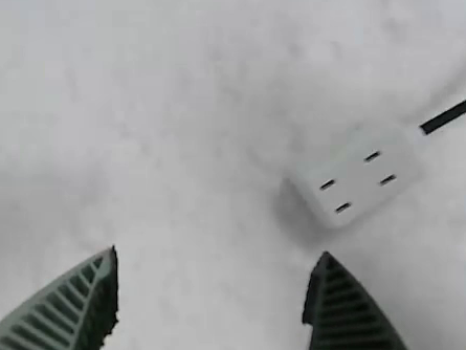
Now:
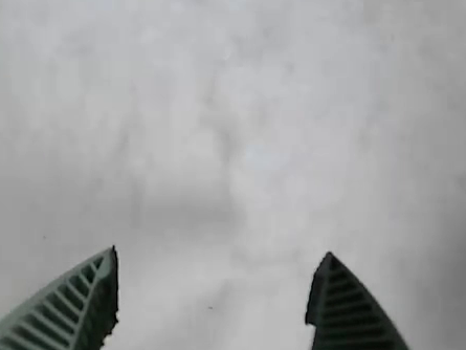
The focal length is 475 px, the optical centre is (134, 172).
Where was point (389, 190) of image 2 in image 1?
[195, 245]
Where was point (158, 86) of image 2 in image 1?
[41, 235]
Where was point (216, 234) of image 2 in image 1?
hidden
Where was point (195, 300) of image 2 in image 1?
out of view
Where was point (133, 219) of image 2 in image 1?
hidden
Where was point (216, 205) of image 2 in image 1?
hidden
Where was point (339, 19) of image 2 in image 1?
[124, 160]
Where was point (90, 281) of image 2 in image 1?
on the gripper
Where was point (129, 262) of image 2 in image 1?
hidden
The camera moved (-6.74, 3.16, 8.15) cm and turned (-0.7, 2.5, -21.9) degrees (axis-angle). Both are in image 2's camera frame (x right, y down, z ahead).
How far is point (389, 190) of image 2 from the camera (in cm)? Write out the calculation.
Match in image 1: (195, 245)
Lens distortion: small
Without the rotation = (195, 245) rotated by (0.7, -2.5, 21.9) degrees = (144, 252)
Parallax in x = 144 - 389 = -245 px
Pixels from centre = 144 - 134 = 10 px
Depth = (focal length * move right - pixels from centre * move ahead) / parallax = (475 * (-6.74) - 10 * 8.15) / (-245) = (-3201.5 - 81.5) / (-245) = -3283 / (-245) = 13.4 cm
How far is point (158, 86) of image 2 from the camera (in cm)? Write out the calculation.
Match in image 1: (41, 235)
Lens distortion: small
Without the rotation = (41, 235) rotated by (0.7, -2.5, 21.9) degrees = (4, 186)
Parallax in x = 4 - 158 = -154 px
Pixels from centre = 4 - 134 = -130 px
Depth = (focal length * move right - pixels from centre * move ahead) / parallax = (475 * (-6.74) - (-130) * 8.15) / (-154) = (-3201.5 - (-1059.5)) / (-154) = -2142 / (-154) = 13.9 cm
